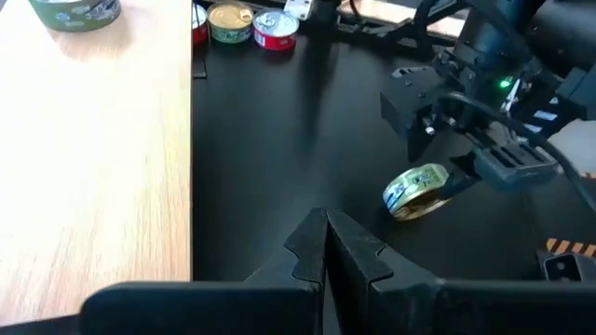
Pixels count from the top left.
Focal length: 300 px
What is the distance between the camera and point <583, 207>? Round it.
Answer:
~47 cm
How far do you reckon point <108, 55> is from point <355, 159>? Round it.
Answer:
~34 cm
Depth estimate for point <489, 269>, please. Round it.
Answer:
~39 cm
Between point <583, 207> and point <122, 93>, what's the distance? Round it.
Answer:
~65 cm
